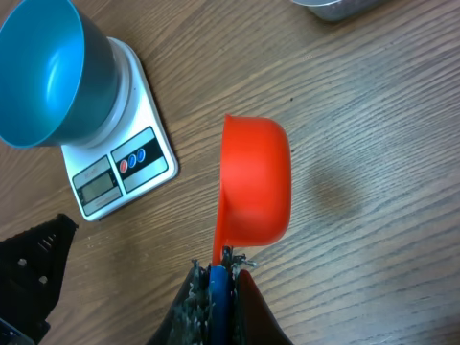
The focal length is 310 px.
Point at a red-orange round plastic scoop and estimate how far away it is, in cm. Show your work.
Position in the image: (256, 161)
Opposite edges: (250, 245), (261, 117)
Apparent size = √((261 - 250)² + (245 - 117)²) = 128 px
True size ≈ 5.2 cm
Depth = focal length × true size / apparent size = 310 × 5.2 / 128 = 12.6 cm
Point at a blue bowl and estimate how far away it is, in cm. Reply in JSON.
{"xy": [52, 71], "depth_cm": 39.4}
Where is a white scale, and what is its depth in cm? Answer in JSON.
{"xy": [120, 163], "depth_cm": 36.8}
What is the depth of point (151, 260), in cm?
36.0
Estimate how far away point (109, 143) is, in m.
0.375
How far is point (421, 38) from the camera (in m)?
0.259
